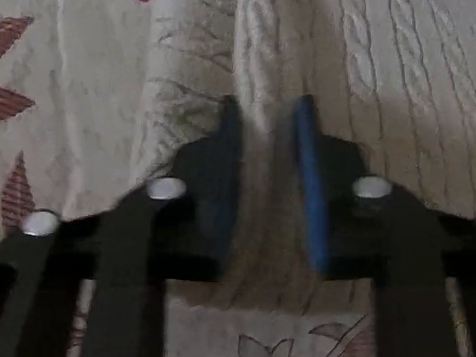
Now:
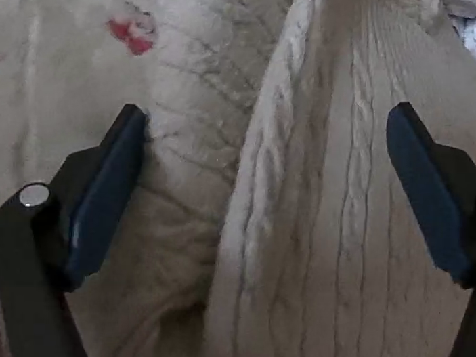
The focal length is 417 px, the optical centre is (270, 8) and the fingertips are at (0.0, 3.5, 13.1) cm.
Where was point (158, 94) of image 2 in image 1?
[155, 13]
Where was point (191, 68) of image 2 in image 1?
out of view
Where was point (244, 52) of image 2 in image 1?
out of view
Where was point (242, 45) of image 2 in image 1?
out of view
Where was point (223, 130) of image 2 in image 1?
[208, 27]
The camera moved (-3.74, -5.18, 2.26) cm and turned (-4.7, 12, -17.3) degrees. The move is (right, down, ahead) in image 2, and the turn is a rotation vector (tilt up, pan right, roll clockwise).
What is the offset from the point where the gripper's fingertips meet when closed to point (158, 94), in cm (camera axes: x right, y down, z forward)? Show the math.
Match in image 1: (155, 13)
Lens distortion: small
With the camera's turn undone = (155, 13) rotated by (4.7, -12, 17.3) degrees = (64, -73)
Disparity in y = -73 - 94 = -167 px
Pixels from centre = -73 - 8 = -81 px
Depth = (focal length × move down - pixels from centre × move ahead) / disparity = (417 × (-5.18) - (-81) × 2.26) / (-167) = (-2160.06 - (-183.06)) / (-167) = -1977 / (-167) = 11.8 cm
Right of the camera ≈ -3.3 cm
Down from the camera ≈ 2.6 cm
Offset = (right, down, depth) - fingertips = (-3.3, 2.6, 11.8) - (0.0, 3.5, 13.1) = (-3.3, -0.9, -1.3) cm
Between the fingers? maybe
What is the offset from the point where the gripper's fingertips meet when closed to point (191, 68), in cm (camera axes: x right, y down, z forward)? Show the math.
Match in image 1: out of view, so can't triangulate
Depth by eye ≈ 12.0 cm
Right of the camera = (x - centre x) × depth / focal length = (191 - 270) × 12.0 / 417 = -2.3 cm
Down from the camera = (y - centre y) × depth / focal length = (68 - 8) × 12.0 / 417 = 1.7 cm
Offset = (right, down, depth) - fingertips = (-2.3, 1.7, 12.0) - (0.0, 3.5, 13.1) = (-2.3, -1.8, -1.1) cm
Between the fingers? no
